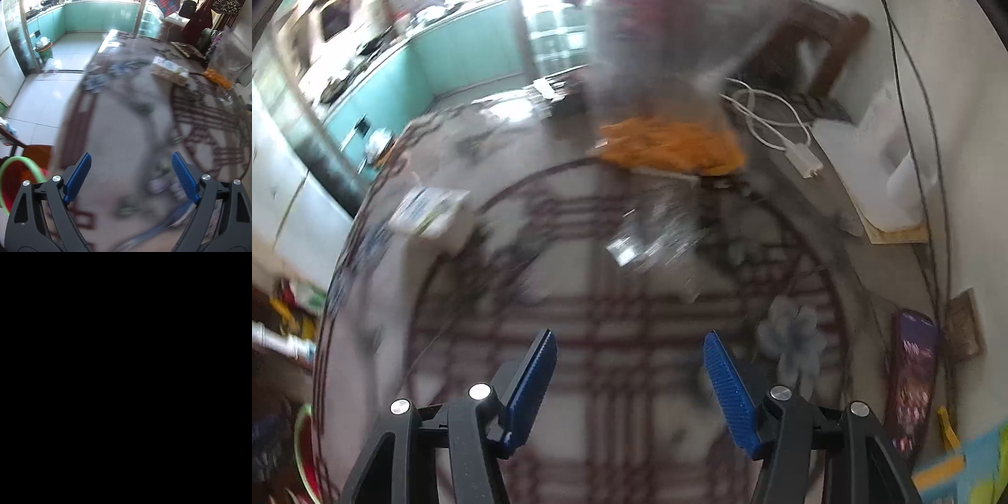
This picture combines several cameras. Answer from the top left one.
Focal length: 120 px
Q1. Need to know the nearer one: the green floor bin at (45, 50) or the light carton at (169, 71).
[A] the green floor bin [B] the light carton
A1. B

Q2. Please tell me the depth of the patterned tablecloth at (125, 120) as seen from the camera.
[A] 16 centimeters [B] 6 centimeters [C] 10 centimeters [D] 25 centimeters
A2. D

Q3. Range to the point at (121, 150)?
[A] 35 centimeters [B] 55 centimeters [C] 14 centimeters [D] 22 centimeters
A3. D

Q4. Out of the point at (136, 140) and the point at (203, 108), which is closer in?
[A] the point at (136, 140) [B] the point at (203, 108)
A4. A

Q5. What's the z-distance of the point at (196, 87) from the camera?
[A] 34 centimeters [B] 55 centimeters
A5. A

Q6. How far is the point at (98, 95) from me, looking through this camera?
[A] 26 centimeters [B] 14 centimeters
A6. A

